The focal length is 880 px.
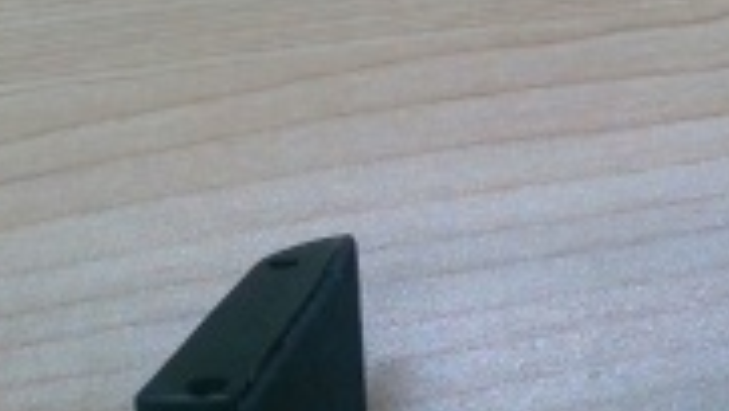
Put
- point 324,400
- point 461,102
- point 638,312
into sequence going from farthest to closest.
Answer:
point 461,102 → point 638,312 → point 324,400

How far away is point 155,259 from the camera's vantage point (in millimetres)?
127

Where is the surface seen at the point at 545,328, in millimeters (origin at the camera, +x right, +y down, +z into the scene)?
(24, 16, 112)

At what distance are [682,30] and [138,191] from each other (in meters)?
0.09

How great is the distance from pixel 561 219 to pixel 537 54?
3.0 cm

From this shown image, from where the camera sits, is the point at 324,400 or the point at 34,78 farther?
the point at 34,78

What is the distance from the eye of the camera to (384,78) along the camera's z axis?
138 mm

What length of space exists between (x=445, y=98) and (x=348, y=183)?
2.0 centimetres

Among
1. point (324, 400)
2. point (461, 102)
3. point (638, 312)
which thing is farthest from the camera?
point (461, 102)

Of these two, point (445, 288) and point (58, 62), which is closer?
point (445, 288)

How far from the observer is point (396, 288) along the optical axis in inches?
4.67

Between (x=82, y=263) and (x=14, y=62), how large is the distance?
0.134 feet

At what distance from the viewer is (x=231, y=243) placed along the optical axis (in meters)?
0.13

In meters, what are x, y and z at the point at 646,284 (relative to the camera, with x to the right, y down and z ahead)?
(0.038, 0.010, 0.112)

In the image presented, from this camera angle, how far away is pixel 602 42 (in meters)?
0.14

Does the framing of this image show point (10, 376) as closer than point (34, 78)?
Yes

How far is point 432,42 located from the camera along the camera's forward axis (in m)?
0.14

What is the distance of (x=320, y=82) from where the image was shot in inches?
5.49

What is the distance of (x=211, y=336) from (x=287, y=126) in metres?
0.06

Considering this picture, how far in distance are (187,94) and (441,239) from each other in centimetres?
4.7

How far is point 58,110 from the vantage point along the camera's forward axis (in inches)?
5.66

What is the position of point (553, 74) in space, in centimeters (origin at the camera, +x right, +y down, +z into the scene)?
(2.9, -2.0, 13.3)

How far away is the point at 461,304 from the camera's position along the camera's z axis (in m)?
0.12
